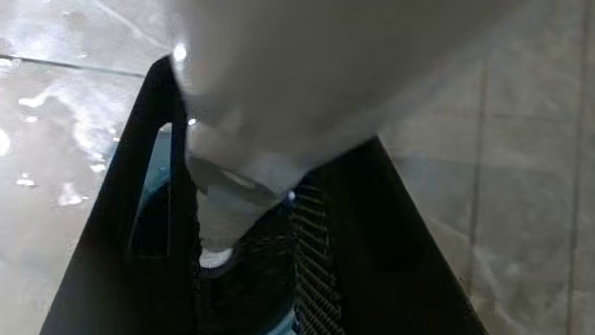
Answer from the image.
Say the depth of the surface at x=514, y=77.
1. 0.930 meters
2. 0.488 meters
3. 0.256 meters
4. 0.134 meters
2
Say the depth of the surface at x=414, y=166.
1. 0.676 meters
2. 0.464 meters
2
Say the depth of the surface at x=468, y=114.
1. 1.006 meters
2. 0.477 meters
2
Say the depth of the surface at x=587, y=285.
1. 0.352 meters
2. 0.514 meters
2
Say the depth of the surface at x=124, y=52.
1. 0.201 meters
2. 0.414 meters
2
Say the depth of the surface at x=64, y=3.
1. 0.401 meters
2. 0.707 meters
1
